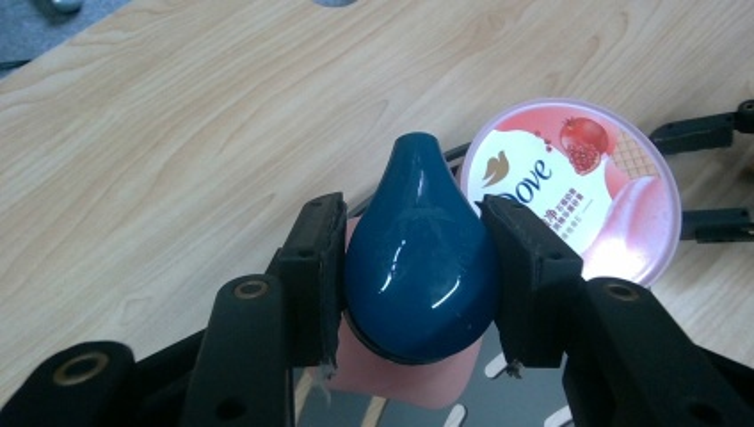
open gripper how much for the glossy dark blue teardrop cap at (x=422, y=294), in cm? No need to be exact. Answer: 3 cm
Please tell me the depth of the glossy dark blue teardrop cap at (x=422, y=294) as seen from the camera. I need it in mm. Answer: 86 mm
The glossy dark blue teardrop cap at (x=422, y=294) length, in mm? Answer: 56 mm
